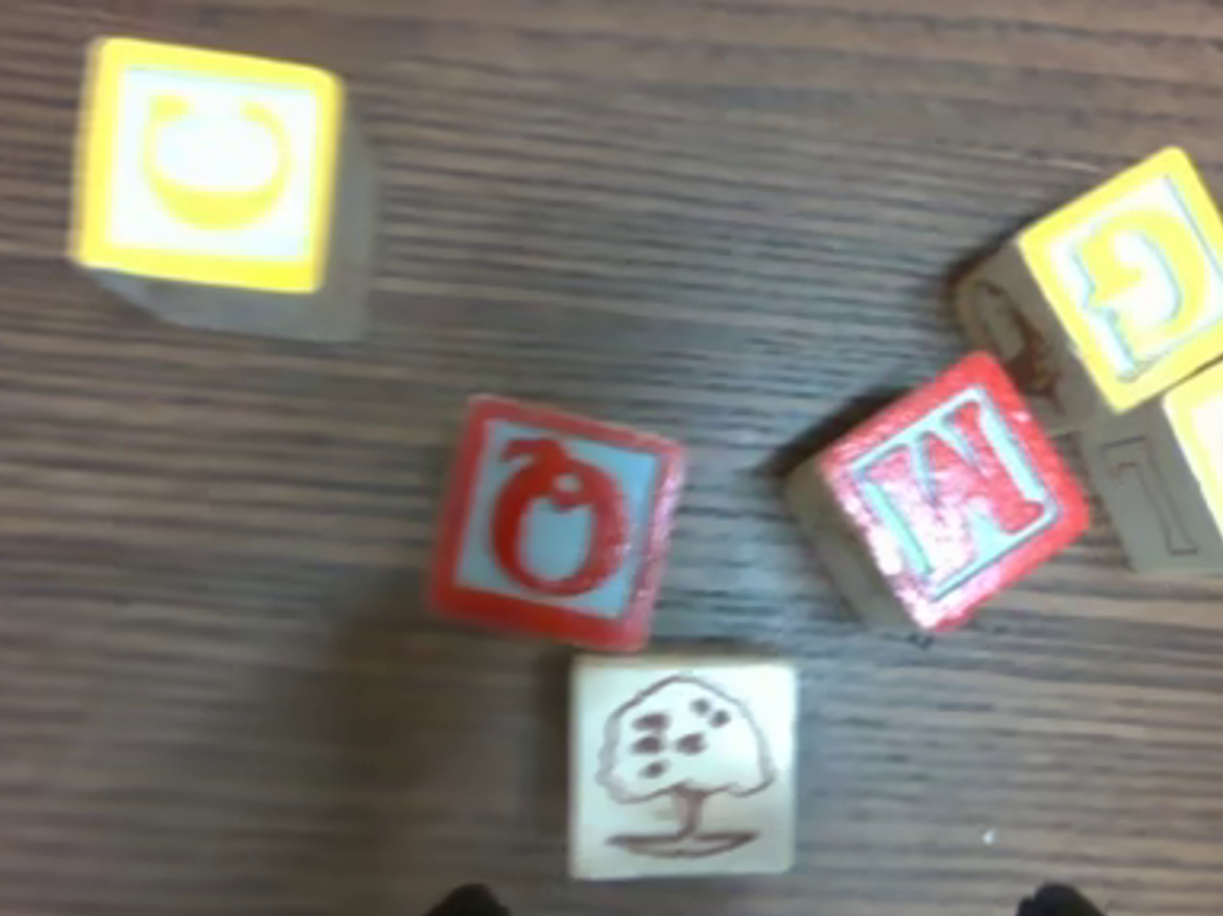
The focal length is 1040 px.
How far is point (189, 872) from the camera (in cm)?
16.1
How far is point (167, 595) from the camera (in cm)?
16.0
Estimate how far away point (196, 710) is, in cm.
16.1
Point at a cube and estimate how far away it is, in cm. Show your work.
Position in the image: (940, 499)
Edges: (880, 416), (997, 591)
Apparent size = √((997 − 880)² + (591 − 416)²) = 211 px
Real size ≈ 3.0 cm
Depth = focal length × real size / apparent size = 1040 × 3.0 / 211 = 14.8 cm
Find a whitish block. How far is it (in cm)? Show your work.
Position in the image: (684, 719)
Edges: (573, 769), (793, 769)
Apparent size = 793 − 573 = 220 px
Real size ≈ 3.0 cm
Depth = focal length × real size / apparent size = 1040 × 3.0 / 220 = 14.2 cm
